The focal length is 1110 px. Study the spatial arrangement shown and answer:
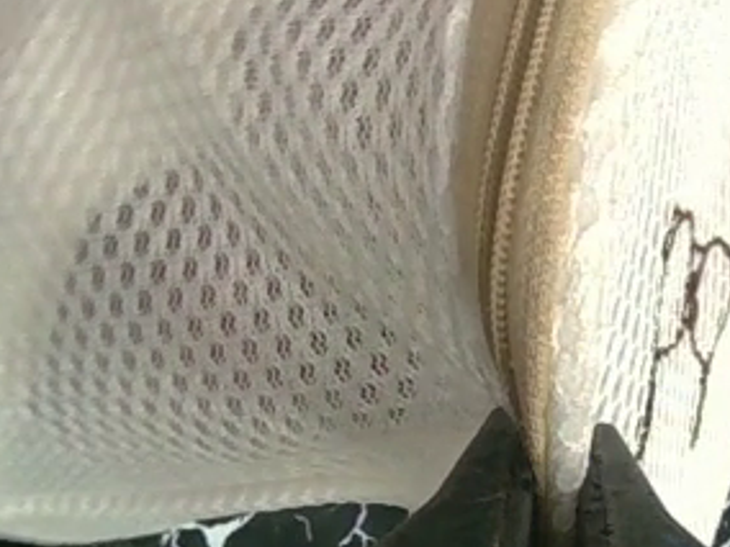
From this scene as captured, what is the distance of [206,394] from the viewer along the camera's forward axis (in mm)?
166

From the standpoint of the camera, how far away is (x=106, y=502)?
0.638 ft

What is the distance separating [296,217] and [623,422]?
5.0 centimetres

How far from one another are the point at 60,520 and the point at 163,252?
0.222 feet

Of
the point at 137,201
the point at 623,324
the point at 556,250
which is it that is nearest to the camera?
the point at 556,250

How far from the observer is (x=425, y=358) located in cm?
14.2

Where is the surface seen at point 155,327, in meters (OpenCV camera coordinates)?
(-0.029, 0.008, 0.166)

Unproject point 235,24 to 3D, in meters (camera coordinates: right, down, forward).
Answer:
(-0.016, -0.032, 0.150)

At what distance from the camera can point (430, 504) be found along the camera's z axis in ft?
0.360

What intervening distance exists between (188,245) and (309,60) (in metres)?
0.033

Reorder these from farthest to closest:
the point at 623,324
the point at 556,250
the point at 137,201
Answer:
the point at 137,201 → the point at 623,324 → the point at 556,250

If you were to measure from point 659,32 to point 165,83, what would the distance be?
0.066 m

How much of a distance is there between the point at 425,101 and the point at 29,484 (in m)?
0.106

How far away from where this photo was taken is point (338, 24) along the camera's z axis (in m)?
0.140

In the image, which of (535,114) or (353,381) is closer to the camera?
(535,114)

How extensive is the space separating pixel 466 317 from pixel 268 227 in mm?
33

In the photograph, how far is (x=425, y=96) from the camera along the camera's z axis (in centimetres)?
13.0

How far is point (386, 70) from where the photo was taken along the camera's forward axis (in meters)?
0.134

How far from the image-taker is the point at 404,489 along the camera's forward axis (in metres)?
0.164

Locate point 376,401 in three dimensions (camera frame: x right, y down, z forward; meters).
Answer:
(0.002, 0.017, 0.151)

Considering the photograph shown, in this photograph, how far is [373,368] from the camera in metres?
0.149

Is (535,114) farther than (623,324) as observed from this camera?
No
